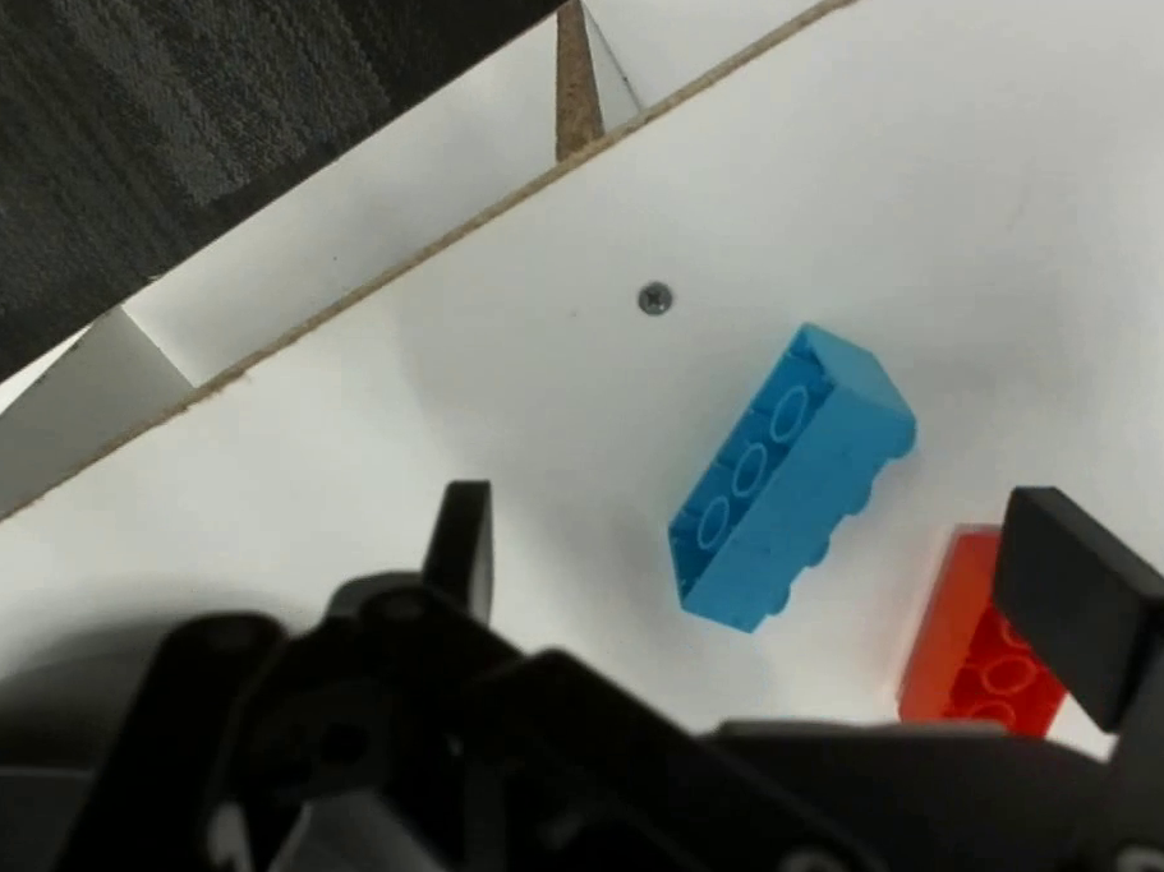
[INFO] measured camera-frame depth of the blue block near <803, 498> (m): 0.198
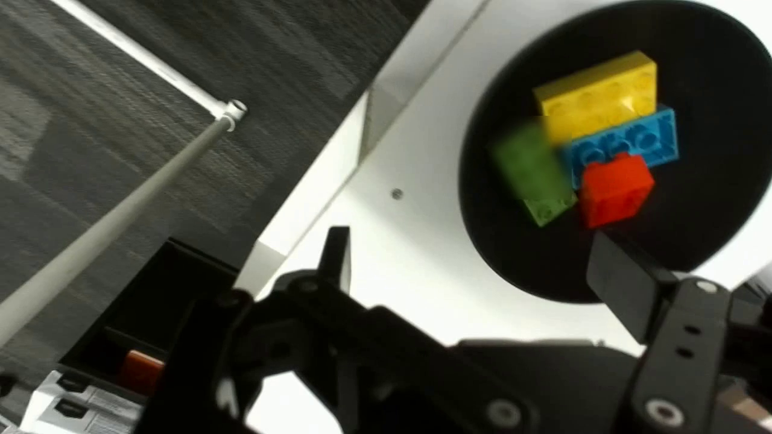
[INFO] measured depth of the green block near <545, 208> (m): 0.287
